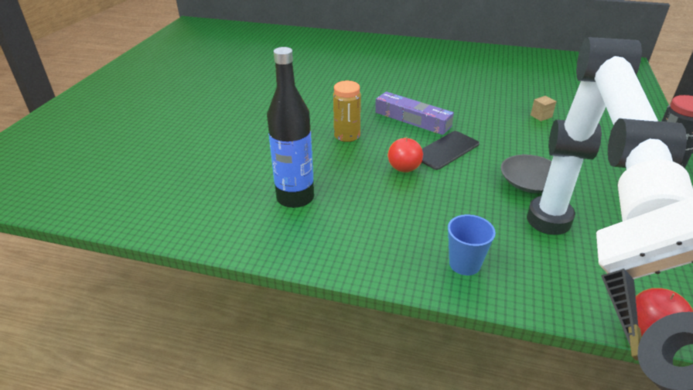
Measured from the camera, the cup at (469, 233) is 86.2 cm away.
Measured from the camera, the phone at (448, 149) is 113.6 cm away.
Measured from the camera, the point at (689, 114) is 98.4 cm away.
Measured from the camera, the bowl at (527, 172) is 107.3 cm away.
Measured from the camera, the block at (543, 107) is 123.1 cm away.
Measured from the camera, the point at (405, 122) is 124.9 cm away.
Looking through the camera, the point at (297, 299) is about 159.8 cm away.
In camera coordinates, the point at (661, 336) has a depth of 44.2 cm.
